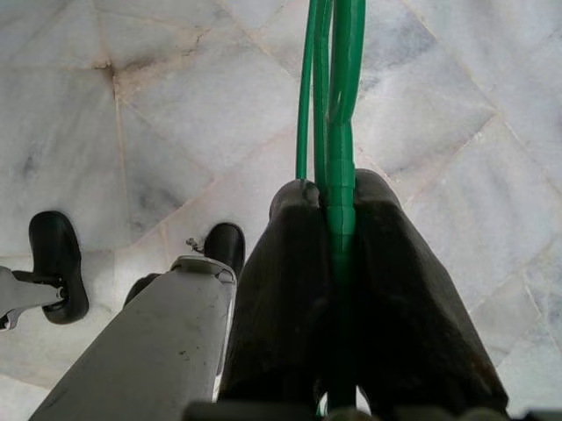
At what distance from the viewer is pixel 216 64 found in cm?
61.6

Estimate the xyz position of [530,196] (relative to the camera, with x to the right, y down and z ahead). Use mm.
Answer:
(485, -15, 691)

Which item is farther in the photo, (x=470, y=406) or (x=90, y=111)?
(x=90, y=111)

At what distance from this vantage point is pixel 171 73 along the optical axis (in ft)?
2.001

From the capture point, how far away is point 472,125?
26.30 inches

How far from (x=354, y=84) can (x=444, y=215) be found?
676 mm

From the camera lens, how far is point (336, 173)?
0.071 meters

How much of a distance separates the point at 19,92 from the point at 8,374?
483 mm

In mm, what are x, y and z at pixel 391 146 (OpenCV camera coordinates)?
(201, -106, 657)

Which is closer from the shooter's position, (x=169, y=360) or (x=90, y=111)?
(x=169, y=360)

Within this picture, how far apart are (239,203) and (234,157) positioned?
0.081 metres

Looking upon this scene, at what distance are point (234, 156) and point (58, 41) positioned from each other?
34.6 cm

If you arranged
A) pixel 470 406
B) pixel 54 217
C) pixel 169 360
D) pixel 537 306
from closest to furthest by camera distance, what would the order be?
pixel 470 406 → pixel 169 360 → pixel 54 217 → pixel 537 306

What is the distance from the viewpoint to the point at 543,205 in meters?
0.695

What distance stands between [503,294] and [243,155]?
57.1 centimetres

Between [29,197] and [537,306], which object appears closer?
[29,197]

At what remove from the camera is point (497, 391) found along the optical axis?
64 millimetres

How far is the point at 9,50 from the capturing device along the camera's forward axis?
582 millimetres

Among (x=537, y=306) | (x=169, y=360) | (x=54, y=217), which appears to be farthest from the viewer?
(x=537, y=306)

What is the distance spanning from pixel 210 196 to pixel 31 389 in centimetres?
46.5

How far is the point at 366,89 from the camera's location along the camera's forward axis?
64.5 centimetres

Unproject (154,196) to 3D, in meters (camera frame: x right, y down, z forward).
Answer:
(-0.223, -0.012, 0.617)

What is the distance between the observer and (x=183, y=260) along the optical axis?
445 mm
